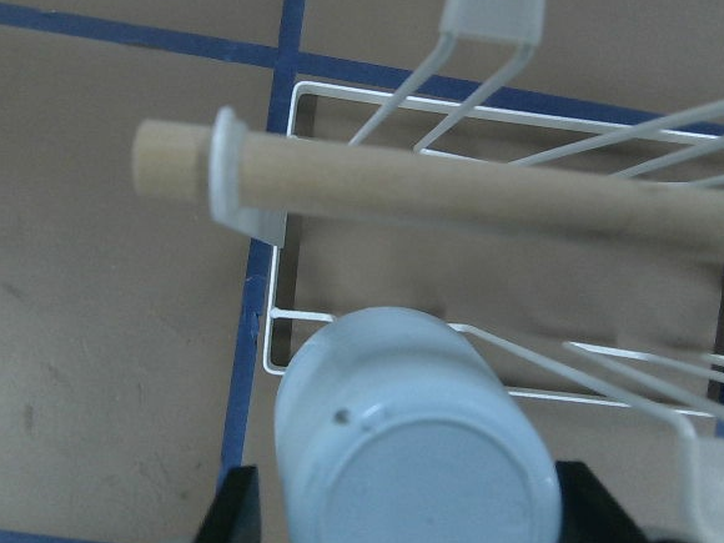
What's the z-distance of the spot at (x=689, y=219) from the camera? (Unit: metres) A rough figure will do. Approximately 0.10 metres.
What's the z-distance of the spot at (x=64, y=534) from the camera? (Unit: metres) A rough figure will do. Approximately 0.26 metres.
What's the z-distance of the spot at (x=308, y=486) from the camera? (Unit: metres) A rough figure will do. Approximately 0.12 metres.
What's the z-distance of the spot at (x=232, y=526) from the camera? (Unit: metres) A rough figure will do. Approximately 0.12 metres.
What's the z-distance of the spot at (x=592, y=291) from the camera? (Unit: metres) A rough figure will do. Approximately 0.28 metres.
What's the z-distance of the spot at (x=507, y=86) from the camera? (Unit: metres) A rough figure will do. Approximately 0.28 metres.
